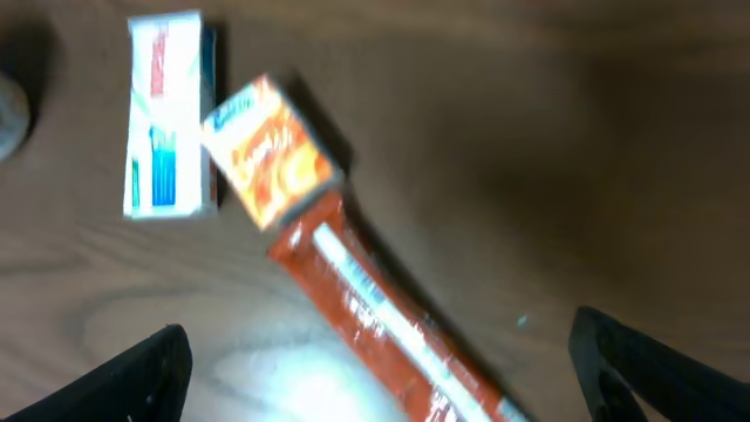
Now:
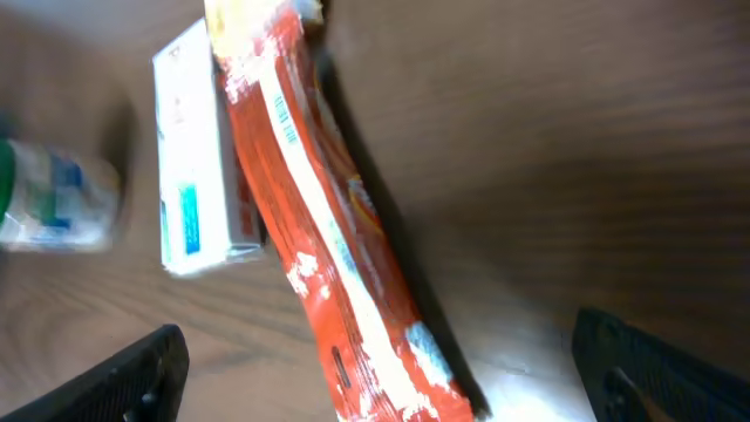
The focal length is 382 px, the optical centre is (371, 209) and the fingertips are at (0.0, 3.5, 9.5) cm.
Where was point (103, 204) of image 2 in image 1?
[12, 129]
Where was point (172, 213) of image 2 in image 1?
[144, 170]
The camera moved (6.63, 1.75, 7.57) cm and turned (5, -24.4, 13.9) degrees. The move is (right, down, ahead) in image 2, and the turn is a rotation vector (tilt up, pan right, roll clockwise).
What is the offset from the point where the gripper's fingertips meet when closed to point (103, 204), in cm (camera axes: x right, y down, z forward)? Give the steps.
In image 1: (12, 129)
Lens distortion: small
Without the rotation = (12, 129) rotated by (-5, 24.4, -13.9) degrees = (238, 228)
Disparity in x = 238 - 103 = 135 px
Pixels from centre = 238 - 371 = -133 px
Depth = (focal length * move right - pixels from centre * move ahead) / disparity = (382 * 6.63 - (-133) * 7.57) / 135 = (2532.66 - (-1006.81)) / 135 = 3539.47 / 135 = 26.2 cm
Right of the camera: about -18.6 cm
Down from the camera: about -0.3 cm
Offset = (right, down, depth) - fingertips = (-18.6, -0.3, 26.2) - (0.0, 3.5, 9.5) = (-18.6, -3.8, 16.7) cm
Between the fingers? no
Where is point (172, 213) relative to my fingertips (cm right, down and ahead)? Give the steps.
In image 1: (144, 170)
Lens distortion: small
Without the rotation = (144, 170) rotated by (-5, 24.4, -13.9) degrees = (329, 237)
Disparity in x = 329 - 172 = 157 px
Pixels from centre = 329 - 371 = -42 px
Depth = (focal length * move right - pixels from centre * move ahead) / disparity = (382 * 6.63 - (-42) * 7.57) / 157 = (2532.66 - (-317.94)) / 157 = 2850.6 / 157 = 18.2 cm
Right of the camera = (x - centre x) * depth / focal length = (172 - 371) * 18.2 / 382 = -9.5 cm
Down from the camera = (y - centre y) * depth / focal length = (213 - 209) * 18.2 / 382 = 0.2 cm
Offset = (right, down, depth) - fingertips = (-9.5, 0.2, 18.2) - (0.0, 3.5, 9.5) = (-9.5, -3.3, 8.7) cm
Between the fingers? no
